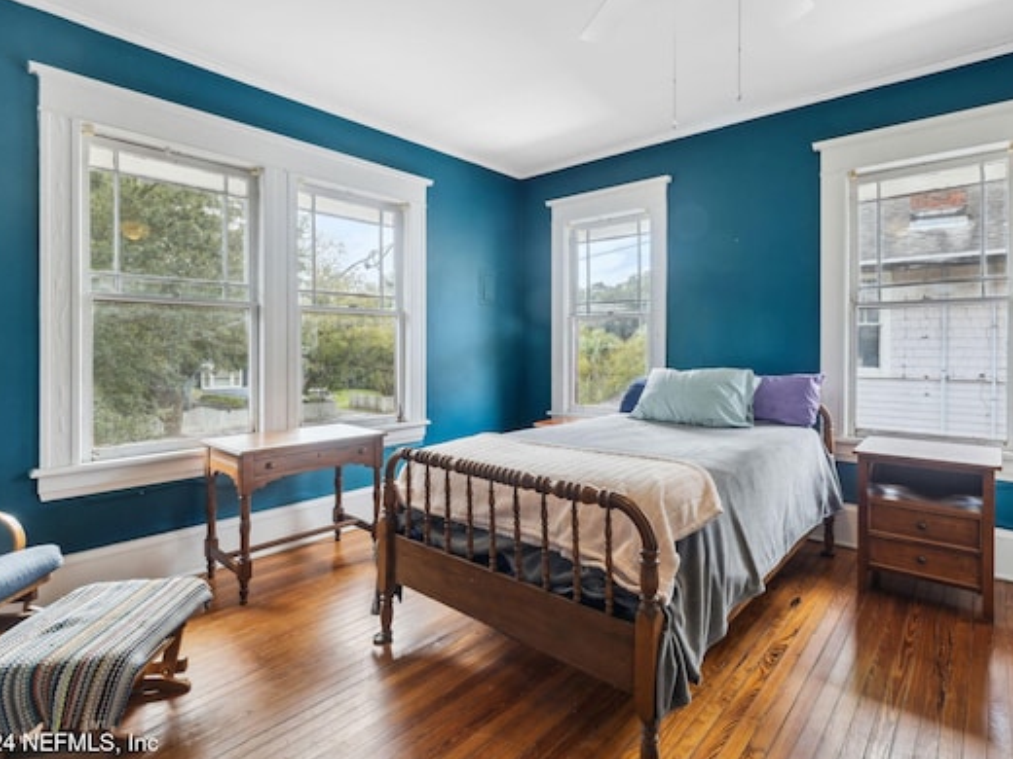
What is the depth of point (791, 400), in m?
3.09
